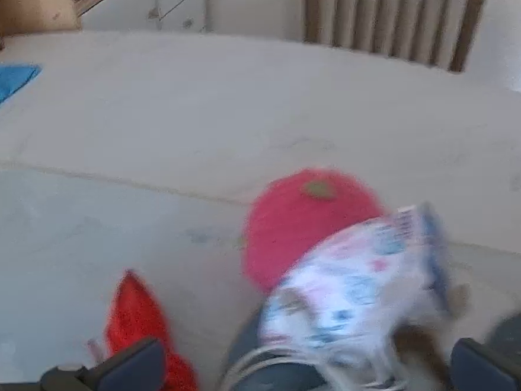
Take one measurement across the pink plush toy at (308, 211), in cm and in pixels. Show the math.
True size ≈ 7.9 cm
Endpoints: (243, 255), (355, 180)
Size in the image = √((355 - 243)² + (255 - 180)²) = 135 px
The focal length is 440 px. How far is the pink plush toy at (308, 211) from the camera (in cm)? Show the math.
Depth = focal length · true size / size in the image = 440 · 7.9 / 135 = 25.7 cm
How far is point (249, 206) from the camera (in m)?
0.341
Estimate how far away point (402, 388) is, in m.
0.243
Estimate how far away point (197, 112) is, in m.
0.419
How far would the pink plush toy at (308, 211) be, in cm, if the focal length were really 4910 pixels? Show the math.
Depth = focal length · true size / size in the image = 4910 · 7.9 / 135 = 287.3 cm
